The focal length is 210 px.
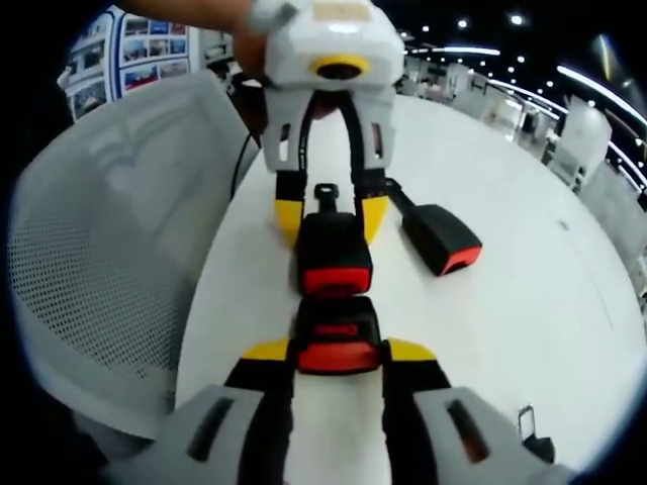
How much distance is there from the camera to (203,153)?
21.9 cm

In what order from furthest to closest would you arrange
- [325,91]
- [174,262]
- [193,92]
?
[193,92], [174,262], [325,91]

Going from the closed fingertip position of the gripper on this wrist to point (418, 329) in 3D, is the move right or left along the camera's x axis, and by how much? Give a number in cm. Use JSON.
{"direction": "right", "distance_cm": 5.8}

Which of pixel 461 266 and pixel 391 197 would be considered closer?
pixel 461 266

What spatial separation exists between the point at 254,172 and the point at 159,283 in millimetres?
209

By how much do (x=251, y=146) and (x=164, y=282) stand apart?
0.955 ft

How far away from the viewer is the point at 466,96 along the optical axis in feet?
3.66

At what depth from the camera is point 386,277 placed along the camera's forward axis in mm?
166

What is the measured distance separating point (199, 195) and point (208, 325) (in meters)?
0.15

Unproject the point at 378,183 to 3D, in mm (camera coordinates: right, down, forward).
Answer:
(36, -49, 154)

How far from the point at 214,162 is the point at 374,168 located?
216 millimetres

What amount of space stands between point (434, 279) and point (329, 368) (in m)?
0.12

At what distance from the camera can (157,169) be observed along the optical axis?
5.73 inches

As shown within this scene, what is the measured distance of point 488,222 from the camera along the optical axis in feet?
0.73

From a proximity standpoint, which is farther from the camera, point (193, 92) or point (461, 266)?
point (193, 92)

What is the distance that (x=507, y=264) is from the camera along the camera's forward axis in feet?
0.58

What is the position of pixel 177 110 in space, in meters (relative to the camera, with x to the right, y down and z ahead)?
(-0.185, -0.166, 0.167)

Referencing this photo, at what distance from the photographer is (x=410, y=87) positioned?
3361mm

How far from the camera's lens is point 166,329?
125 mm

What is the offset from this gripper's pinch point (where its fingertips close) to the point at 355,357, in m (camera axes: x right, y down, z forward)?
(0.009, -0.005, -0.025)

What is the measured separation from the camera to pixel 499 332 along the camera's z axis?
126mm

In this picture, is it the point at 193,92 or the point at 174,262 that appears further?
the point at 193,92

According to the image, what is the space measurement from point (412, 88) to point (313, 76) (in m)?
4.98

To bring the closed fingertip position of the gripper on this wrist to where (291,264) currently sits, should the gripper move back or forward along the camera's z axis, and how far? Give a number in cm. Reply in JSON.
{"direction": "forward", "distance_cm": 4.8}

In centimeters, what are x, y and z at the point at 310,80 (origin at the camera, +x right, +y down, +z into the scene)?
(-1.2, -10.0, 9.8)

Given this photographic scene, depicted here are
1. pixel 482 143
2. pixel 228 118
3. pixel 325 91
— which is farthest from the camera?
pixel 482 143

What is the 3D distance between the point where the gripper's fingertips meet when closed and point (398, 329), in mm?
45
